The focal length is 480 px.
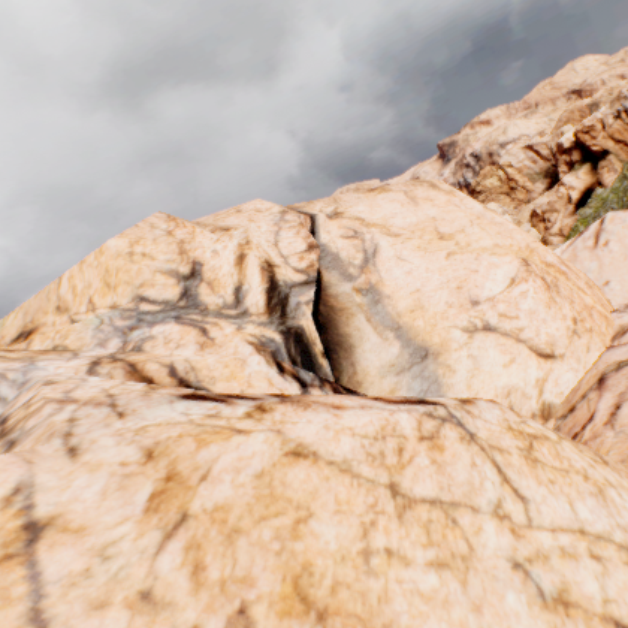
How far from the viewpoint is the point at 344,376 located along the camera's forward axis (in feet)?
33.8

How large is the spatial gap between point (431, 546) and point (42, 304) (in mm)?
9029

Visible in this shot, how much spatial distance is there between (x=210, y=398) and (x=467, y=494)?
3.12 metres

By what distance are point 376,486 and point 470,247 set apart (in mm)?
10193

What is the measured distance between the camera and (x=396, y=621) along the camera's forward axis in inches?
149

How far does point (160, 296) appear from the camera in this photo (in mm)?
9430

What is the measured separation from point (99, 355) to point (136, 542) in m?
4.68

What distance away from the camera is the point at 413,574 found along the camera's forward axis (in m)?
4.13

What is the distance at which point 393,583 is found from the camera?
4.04 m

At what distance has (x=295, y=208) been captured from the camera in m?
14.1

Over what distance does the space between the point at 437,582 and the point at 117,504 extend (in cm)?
264

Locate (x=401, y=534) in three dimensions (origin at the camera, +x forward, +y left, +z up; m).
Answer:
(4.41, -0.80, -1.93)

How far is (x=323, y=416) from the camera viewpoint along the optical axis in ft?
18.4

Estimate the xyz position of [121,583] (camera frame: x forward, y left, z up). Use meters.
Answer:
(3.48, 1.22, -1.73)

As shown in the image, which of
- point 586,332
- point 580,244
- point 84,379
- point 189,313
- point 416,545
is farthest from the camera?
point 580,244

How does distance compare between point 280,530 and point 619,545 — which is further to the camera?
point 619,545

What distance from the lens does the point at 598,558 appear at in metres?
4.71

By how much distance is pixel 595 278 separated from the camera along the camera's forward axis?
14.8 meters

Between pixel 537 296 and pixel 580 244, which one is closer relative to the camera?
pixel 537 296

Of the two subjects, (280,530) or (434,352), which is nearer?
(280,530)

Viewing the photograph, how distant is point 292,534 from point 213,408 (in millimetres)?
1945

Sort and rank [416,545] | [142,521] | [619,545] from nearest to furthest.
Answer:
[142,521] → [416,545] → [619,545]

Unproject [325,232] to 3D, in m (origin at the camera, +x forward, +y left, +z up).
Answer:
(13.38, -0.35, 2.34)
